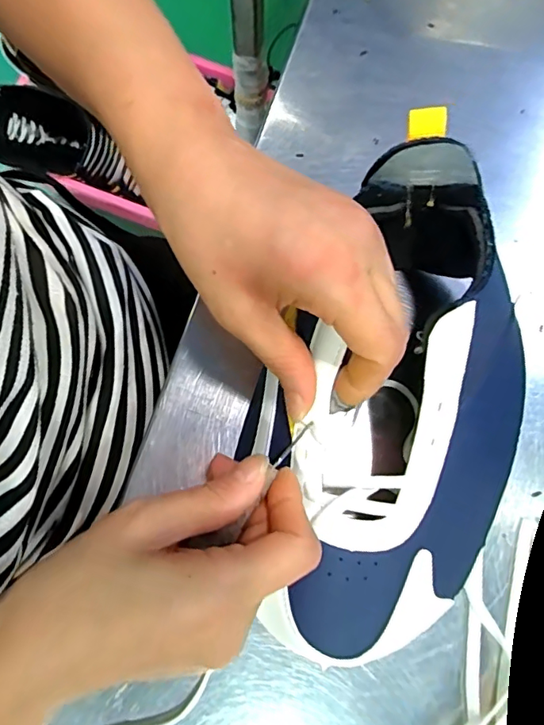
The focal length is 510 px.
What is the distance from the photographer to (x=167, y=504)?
0.652 ft

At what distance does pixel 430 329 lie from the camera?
21.5 centimetres

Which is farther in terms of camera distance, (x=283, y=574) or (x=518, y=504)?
(x=518, y=504)

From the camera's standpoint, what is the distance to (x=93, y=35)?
0.648 feet

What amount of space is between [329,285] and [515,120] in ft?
0.811

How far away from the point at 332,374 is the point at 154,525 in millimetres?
96

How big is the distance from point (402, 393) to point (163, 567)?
0.156 m

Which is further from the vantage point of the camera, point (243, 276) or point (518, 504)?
point (518, 504)

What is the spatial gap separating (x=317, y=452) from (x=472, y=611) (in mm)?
125

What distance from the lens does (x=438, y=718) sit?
254mm

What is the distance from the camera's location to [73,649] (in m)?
0.172

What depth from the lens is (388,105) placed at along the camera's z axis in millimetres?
334

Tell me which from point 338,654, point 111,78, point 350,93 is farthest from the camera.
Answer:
point 350,93

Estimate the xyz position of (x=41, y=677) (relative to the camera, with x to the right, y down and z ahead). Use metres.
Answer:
(-0.077, 0.106, 0.172)

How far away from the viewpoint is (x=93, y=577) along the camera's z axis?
0.176 m

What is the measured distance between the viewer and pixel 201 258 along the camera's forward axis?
198 mm

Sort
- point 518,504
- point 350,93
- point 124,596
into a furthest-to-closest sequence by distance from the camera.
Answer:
point 350,93
point 518,504
point 124,596

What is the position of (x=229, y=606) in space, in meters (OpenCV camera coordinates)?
(-0.015, 0.084, 0.175)

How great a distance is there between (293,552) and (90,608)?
7.3 cm

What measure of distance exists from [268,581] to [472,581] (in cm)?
13.9

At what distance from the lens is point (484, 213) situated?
234mm

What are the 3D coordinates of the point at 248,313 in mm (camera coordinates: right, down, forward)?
(-9, -19, 203)

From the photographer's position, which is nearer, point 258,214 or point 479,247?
point 258,214
